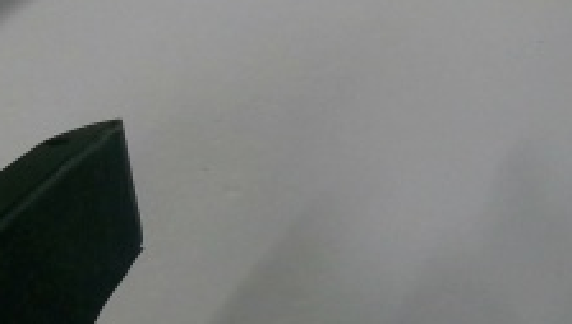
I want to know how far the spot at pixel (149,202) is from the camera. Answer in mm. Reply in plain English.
The distance between the camera and the spot at pixel (149,202) comes out to 146 mm.
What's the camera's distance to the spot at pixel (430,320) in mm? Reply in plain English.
The camera sees the spot at pixel (430,320) at a depth of 119 mm.
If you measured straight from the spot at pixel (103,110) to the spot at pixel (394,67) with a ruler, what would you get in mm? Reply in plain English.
distance from the spot at pixel (103,110) to the spot at pixel (394,67) is roughly 83 mm
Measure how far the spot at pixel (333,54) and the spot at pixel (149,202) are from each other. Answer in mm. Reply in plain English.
The segment joining the spot at pixel (333,54) and the spot at pixel (149,202) has a length of 65 mm.
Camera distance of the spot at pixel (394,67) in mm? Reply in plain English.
The range from the camera to the spot at pixel (394,67) is 153 mm.
